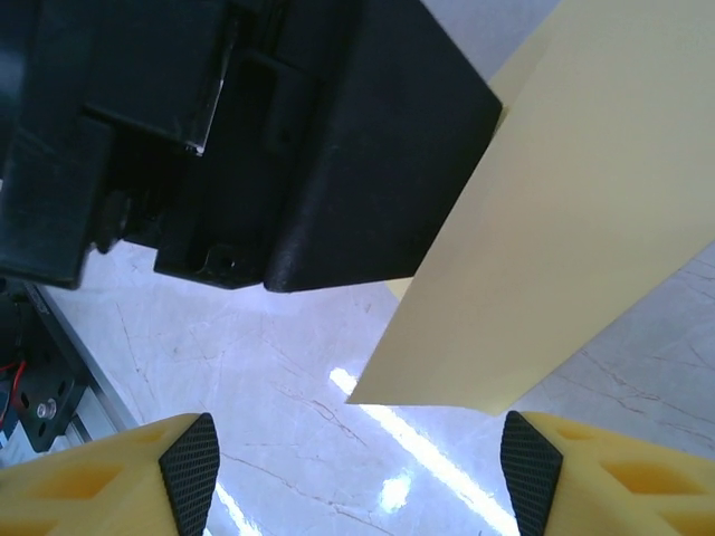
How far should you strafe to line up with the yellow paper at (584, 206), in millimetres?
80 mm to the right
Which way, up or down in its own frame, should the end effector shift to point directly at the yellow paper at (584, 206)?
up
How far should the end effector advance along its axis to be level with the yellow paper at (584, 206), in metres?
0.080 m
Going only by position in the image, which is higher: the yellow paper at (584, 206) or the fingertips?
the yellow paper at (584, 206)
